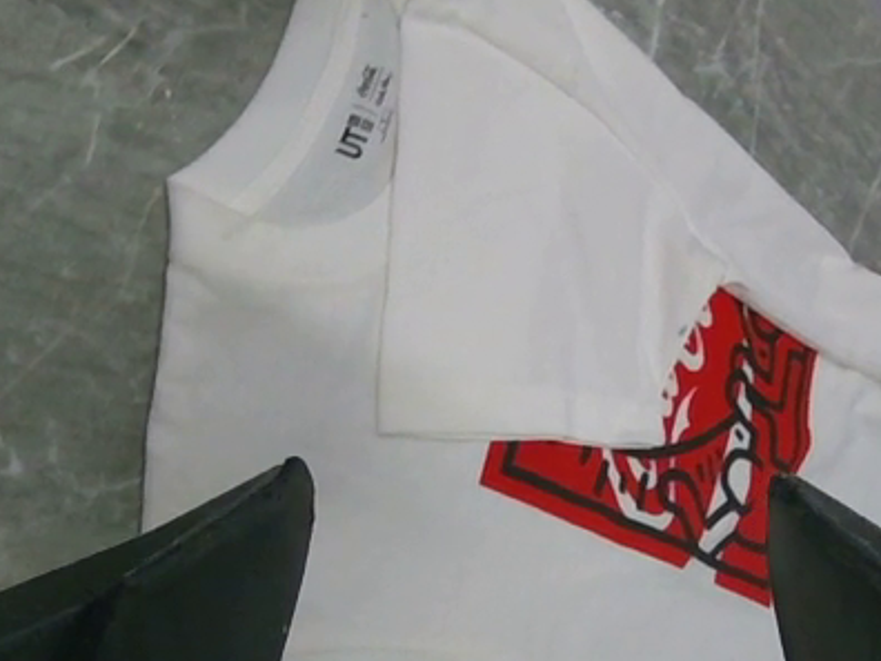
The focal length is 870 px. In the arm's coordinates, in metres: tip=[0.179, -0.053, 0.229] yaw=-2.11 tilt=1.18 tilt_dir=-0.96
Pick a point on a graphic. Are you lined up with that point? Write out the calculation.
Graphic: pixel (686, 499)
Going straight down, the gripper lands at: (116, 486)
Offset right in the image ≈ 0.311 m
Offset up in the image ≈ -0.002 m
Image right, in the arm's axes = (cos(yaw), sin(yaw)) = (cos(-2.11), sin(-2.11)) = (-0.513, -0.858)
Image up, in the arm's axes = (-sin(yaw), cos(yaw)) = (0.858, -0.513)
Move = offset right · image right + offset up · image up = 0.311 · (-0.513, -0.858) + (-0.002) · (0.858, -0.513) = (-0.161, -0.266) m
New position = tip + move = (0.179, -0.053) + (-0.161, -0.266) = (0.018, -0.319) m
Length of the move = √((-0.161)² + (-0.266)²) = 0.311 m
Lined up (within 0.02 m)? 0.311 ≥ 0.02, so no
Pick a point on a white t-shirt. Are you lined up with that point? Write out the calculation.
White t-shirt: pixel (532, 626)
Going straight down, the gripper lands at: (116, 486)
Offset right in the image ≈ 0.196 m
Offset up in the image ≈ -0.065 m
Image right, in the arm's axes = (cos(yaw), sin(yaw)) = (cos(-2.11), sin(-2.11)) = (-0.513, -0.858)
Image up, in the arm's axes = (-sin(yaw), cos(yaw)) = (0.858, -0.513)
Move = offset right · image right + offset up · image up = 0.196 · (-0.513, -0.858) + (-0.065) · (0.858, -0.513) = (-0.156, -0.135) m
New position = tip + move = (0.179, -0.053) + (-0.156, -0.135) = (0.023, -0.188) m
Length of the move = √((-0.156)² + (-0.135)²) = 0.206 m
Lined up (within 0.02 m)? 0.206 ≥ 0.02, so no
